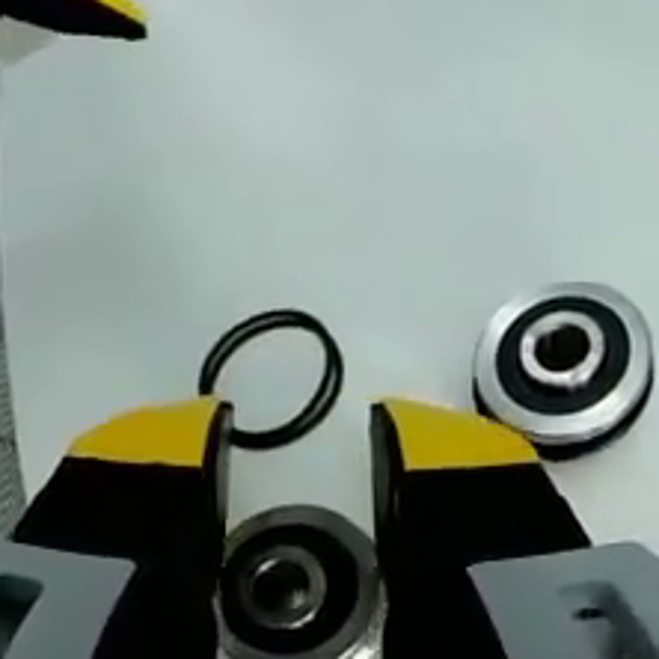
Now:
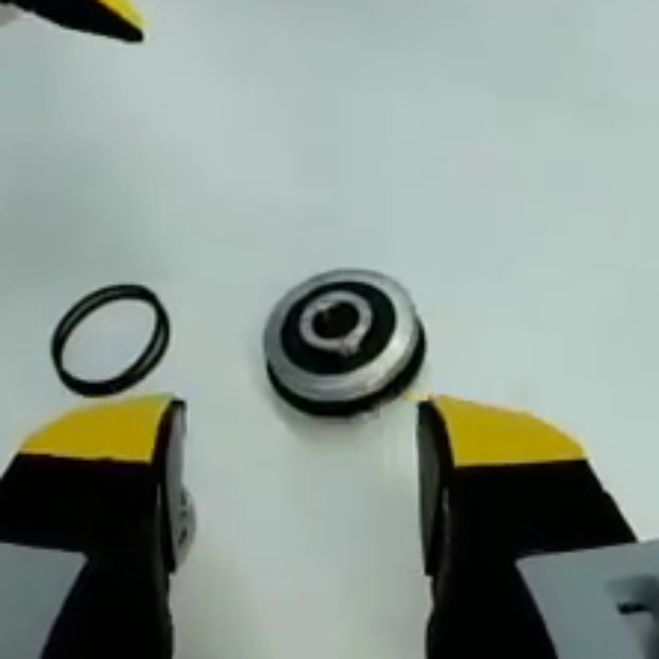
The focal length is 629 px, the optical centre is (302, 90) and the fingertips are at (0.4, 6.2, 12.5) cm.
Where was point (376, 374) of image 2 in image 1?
[614, 409]
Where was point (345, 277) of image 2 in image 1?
[561, 298]
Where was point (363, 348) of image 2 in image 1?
[596, 380]
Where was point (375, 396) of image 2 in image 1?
[612, 432]
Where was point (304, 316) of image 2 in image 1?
[524, 343]
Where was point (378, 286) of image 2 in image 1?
[596, 300]
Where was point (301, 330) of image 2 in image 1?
[522, 361]
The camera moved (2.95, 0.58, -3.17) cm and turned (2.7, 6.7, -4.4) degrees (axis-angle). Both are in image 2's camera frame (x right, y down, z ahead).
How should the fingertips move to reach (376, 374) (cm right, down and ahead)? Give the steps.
Match in image 1: (614, 409)
Lens distortion: too large to triangulate
Estimated depth: about 14.5 cm
Right of the camera: about 1.8 cm
Down from the camera: about 7.1 cm
Offset = (right, down, depth) - fingertips = (1.8, 7.1, 14.5) - (0.4, 6.2, 12.5) = (1.4, 0.9, 2.0) cm
If I closed now, would that point be between the fingertips? no
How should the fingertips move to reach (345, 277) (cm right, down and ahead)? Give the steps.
Match in image 1: (561, 298)
Lens distortion: too large to triangulate
Estimated depth: about 17.3 cm
Right of the camera: about 1.2 cm
Down from the camera: about 5.3 cm
Offset = (right, down, depth) - fingertips = (1.2, 5.3, 17.3) - (0.4, 6.2, 12.5) = (0.8, -0.9, 4.8) cm
If I closed now, would that point be between the fingertips? no
